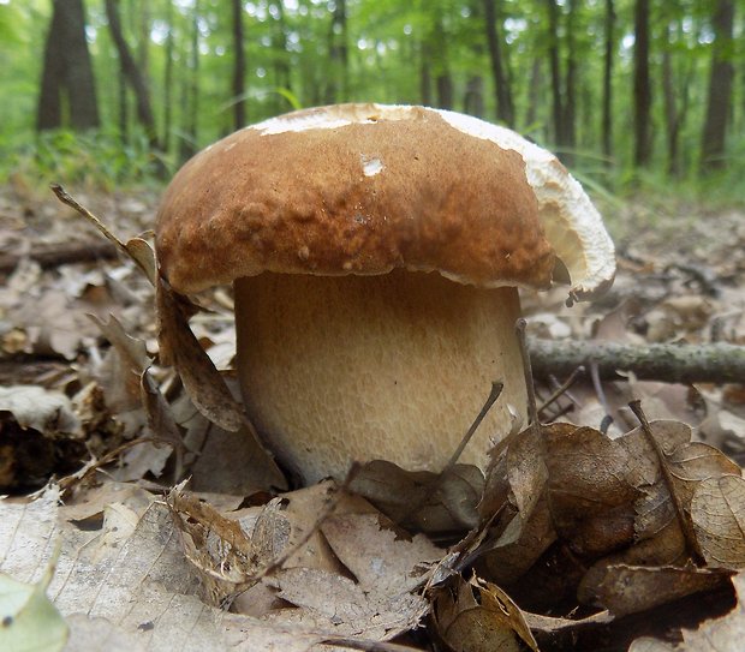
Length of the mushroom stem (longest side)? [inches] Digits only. 3
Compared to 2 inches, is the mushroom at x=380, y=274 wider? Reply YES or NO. YES
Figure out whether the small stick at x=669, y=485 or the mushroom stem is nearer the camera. small stick
